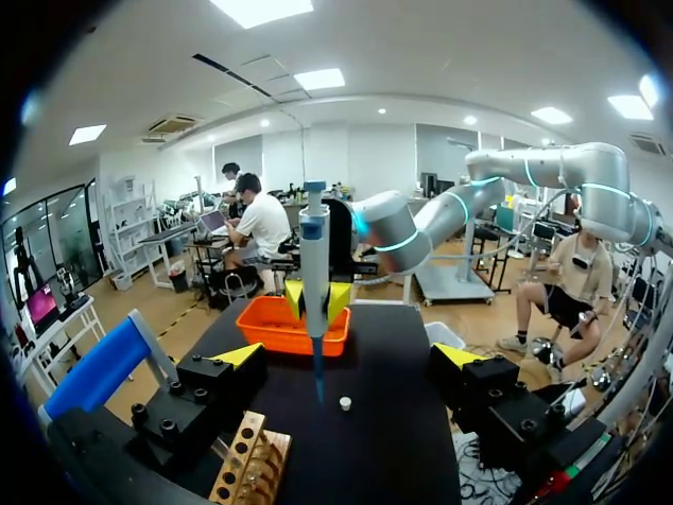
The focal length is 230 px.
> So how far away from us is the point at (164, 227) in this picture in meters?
About 3.85 m
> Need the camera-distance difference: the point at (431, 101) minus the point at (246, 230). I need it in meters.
About 0.95 m
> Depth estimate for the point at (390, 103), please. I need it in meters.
About 3.22 m
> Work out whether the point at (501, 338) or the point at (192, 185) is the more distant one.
The point at (192, 185)
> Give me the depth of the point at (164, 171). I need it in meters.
About 3.93 m
